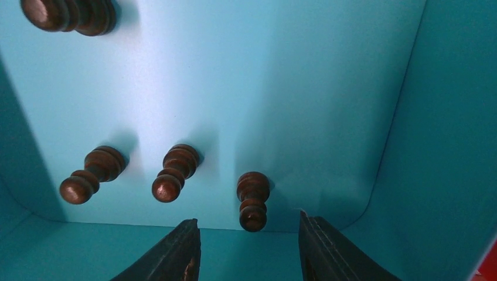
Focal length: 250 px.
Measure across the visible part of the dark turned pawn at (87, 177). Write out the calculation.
Physical span: about 2.8 cm
Endpoints: (63, 197), (119, 152)
Apparent span = sqrt((119 - 63)^2 + (197 - 152)^2) = 72 px
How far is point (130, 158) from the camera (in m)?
0.118
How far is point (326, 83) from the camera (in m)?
0.099
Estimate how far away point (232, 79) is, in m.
0.100
